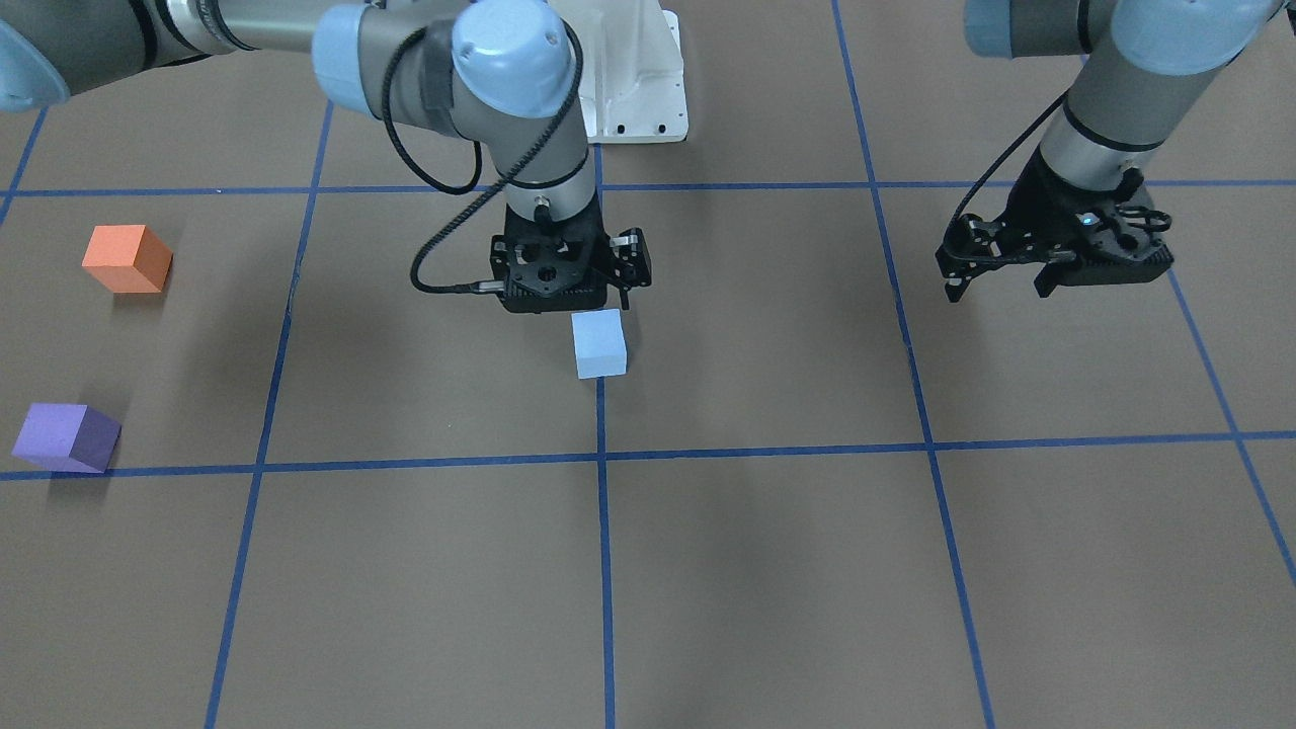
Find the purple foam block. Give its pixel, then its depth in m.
(72, 436), 0.753 m
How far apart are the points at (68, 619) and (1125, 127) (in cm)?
106.5
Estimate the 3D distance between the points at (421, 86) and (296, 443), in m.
0.513
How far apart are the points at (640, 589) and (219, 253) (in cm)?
70.2
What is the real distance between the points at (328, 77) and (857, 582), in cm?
70.6
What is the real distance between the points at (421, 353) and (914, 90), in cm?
85.8
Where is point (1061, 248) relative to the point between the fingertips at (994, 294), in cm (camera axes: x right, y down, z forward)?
1.6, -3.0, -8.6
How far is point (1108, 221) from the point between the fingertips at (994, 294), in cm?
17.4
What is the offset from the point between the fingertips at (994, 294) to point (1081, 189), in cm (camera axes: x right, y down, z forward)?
-1.4, -6.2, -16.3
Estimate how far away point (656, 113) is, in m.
1.039
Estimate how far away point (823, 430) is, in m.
0.861
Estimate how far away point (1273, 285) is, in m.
0.982
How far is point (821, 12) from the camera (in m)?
1.179
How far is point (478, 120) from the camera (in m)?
0.479
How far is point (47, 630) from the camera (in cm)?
72.8
